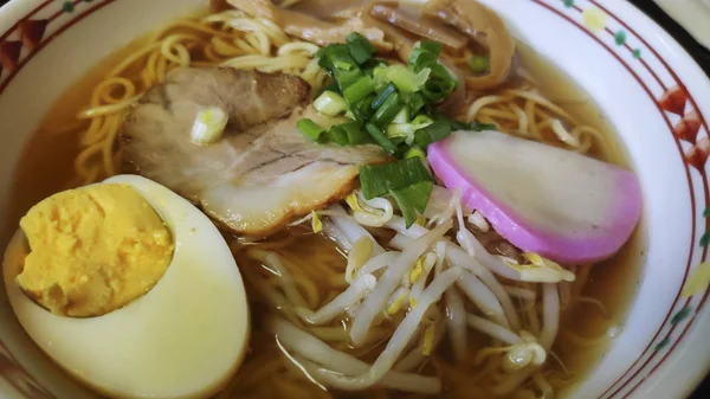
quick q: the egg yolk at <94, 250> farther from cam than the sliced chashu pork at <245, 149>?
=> no
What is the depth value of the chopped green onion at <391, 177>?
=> 217 mm
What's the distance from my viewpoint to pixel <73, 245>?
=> 192 mm
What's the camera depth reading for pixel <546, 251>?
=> 214 mm
